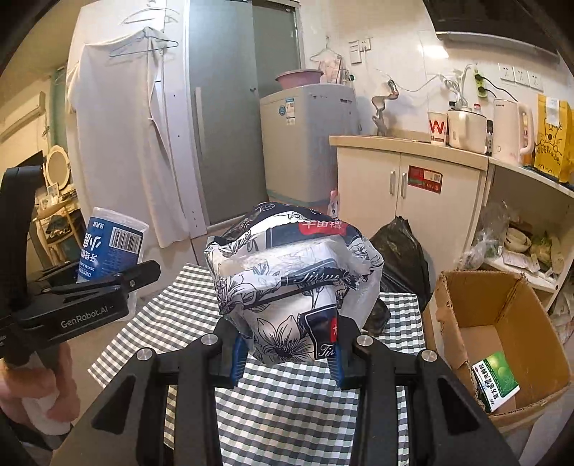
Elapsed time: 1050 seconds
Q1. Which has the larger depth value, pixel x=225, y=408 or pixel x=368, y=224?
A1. pixel x=368, y=224

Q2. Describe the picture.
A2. A black gripper holds a floral-patterned package over a checkered cloth in a room with a cream cabinet, kitchen items and an open cardboard box, while another gripper at the left holds a blue and white item.

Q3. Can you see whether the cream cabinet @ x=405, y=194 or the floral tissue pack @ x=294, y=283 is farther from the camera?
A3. cream cabinet

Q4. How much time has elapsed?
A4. 1050 seconds have elapsed.

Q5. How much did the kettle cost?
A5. Can't tell from the photo.

